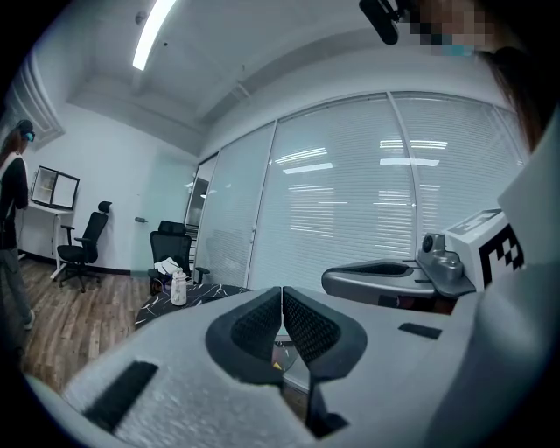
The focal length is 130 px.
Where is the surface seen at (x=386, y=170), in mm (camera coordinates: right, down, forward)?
(647, -322, 649)

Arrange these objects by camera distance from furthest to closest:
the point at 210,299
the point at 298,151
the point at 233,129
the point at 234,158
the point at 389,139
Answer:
the point at 233,129 → the point at 234,158 → the point at 298,151 → the point at 389,139 → the point at 210,299

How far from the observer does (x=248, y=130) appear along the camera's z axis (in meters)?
1.50

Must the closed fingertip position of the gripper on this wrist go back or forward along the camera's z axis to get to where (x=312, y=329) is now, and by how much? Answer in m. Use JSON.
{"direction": "back", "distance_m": 0.031}

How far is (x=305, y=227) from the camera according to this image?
874 millimetres

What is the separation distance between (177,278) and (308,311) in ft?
2.36

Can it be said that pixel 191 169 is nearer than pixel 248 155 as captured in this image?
No

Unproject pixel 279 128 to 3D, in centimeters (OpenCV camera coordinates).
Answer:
(-0.8, -99.9, 121.8)

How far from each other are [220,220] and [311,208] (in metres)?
1.07

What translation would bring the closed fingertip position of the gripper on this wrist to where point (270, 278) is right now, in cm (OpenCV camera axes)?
(-7.9, 36.6, 83.3)

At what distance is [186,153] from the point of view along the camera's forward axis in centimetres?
219.8

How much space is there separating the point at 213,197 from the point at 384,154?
1.84 m

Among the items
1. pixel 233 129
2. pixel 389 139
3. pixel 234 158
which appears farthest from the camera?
pixel 233 129

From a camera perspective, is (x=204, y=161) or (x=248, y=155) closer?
(x=248, y=155)

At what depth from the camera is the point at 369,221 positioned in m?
0.67

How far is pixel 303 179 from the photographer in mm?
951

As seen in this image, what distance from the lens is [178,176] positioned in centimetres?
212.5

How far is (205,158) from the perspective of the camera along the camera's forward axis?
221.6 cm

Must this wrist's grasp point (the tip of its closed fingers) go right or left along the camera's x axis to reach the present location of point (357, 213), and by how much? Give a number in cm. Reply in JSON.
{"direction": "right", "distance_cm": 44.6}

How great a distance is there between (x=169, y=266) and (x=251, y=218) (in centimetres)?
105.5

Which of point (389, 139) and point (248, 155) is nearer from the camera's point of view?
point (389, 139)

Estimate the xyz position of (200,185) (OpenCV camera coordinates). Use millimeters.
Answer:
(-1699, -808, 2521)

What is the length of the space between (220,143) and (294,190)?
183.1 centimetres

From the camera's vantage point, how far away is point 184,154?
215.5cm

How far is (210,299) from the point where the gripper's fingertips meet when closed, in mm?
655

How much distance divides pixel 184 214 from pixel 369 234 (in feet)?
9.58

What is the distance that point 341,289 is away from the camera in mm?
110
